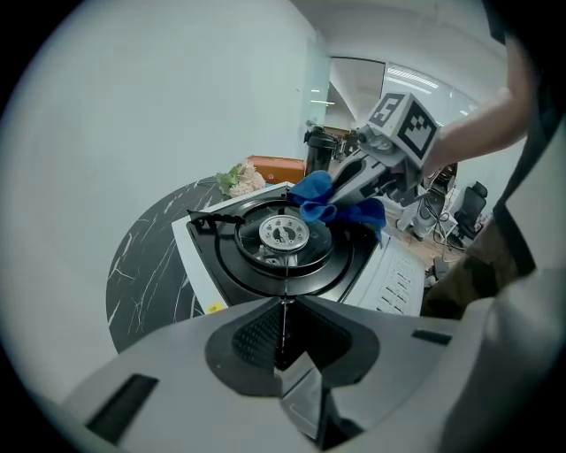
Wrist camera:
Operator: Order point (291,147) and point (258,144) by distance to the camera: which is closest? Answer in a sentence.
Robot: Of point (291,147) and point (258,144), the one in front from the camera's view is point (258,144).
Operator: What is the distance between the camera and point (288,132)? Answer in a sentence.
Robot: From the viewpoint of this photo, point (288,132) is 1.379 m away.
Operator: What depth would a depth sensor at the camera report for point (266,125)? Answer in a sentence.
Robot: From the lens, point (266,125) is about 1.076 m away.
Operator: What is the distance between the camera and point (318,123)? Answer in a sentence.
Robot: The depth of point (318,123) is 1.734 m.
